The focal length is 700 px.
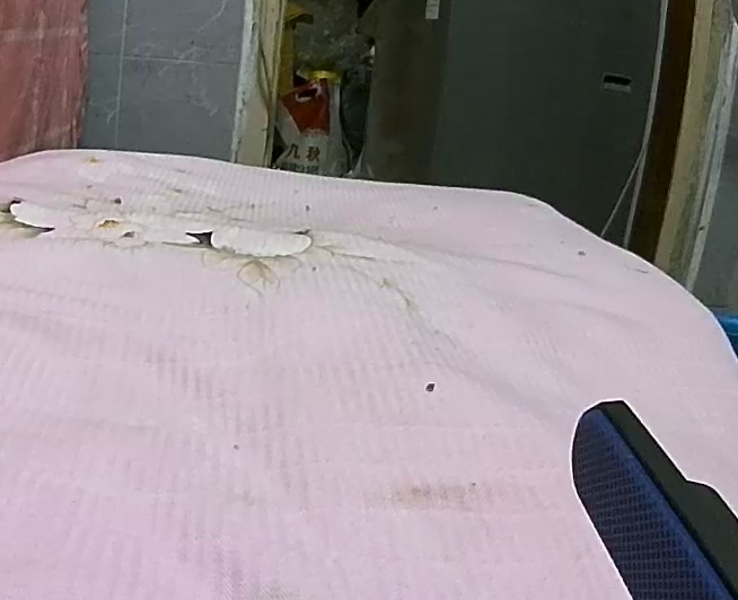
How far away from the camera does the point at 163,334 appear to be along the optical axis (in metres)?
0.255

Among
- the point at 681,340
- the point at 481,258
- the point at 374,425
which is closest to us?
the point at 374,425

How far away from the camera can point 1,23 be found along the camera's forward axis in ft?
1.498

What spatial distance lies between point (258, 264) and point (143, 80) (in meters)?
0.622

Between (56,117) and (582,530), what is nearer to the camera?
(582,530)

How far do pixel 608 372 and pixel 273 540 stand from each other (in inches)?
6.76

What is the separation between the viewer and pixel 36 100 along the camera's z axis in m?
0.582

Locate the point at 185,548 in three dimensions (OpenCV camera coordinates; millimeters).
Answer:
(-43, 63, 161)

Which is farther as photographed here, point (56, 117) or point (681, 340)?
point (56, 117)

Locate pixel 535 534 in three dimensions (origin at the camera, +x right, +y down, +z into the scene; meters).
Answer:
(0.047, 0.066, 0.183)

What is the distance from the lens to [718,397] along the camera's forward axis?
28.4cm

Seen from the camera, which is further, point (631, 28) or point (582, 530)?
point (631, 28)

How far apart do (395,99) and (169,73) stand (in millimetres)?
779

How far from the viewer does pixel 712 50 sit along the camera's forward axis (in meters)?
0.957

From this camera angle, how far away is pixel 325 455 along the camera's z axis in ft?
0.669

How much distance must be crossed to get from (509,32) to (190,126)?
69.7 centimetres

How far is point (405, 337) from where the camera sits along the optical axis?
0.887 feet

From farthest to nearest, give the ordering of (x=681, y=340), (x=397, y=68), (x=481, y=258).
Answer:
(x=397, y=68)
(x=481, y=258)
(x=681, y=340)

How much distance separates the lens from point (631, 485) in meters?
0.099

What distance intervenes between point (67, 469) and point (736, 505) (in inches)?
8.45

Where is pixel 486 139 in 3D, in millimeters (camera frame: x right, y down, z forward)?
(235, -308, 1318)

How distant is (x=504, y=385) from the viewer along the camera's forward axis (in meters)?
0.255

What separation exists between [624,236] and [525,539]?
1.380 meters
